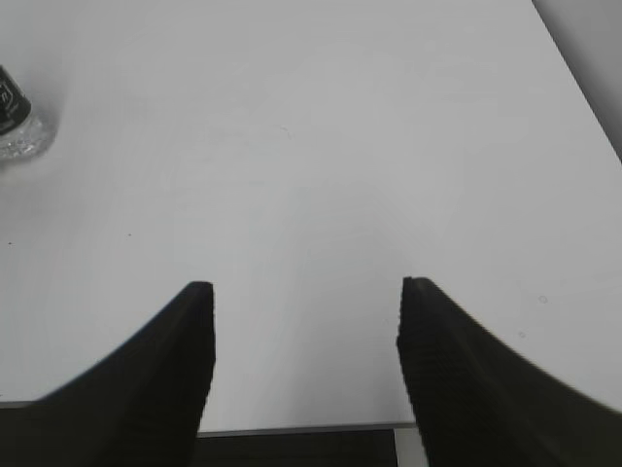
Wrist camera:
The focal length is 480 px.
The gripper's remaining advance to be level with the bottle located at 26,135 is 34.5cm.
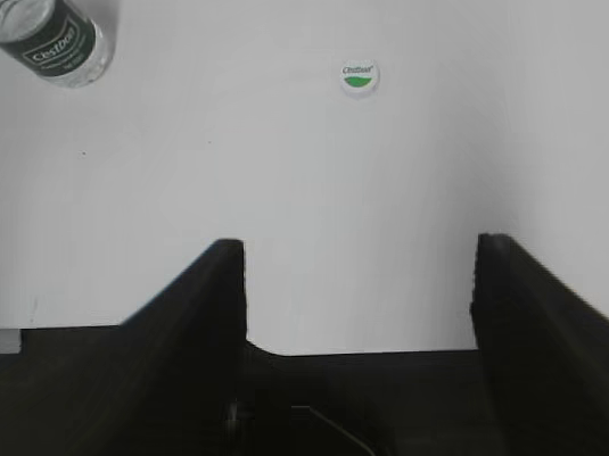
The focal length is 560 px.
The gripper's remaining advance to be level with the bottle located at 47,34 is 31.5cm.
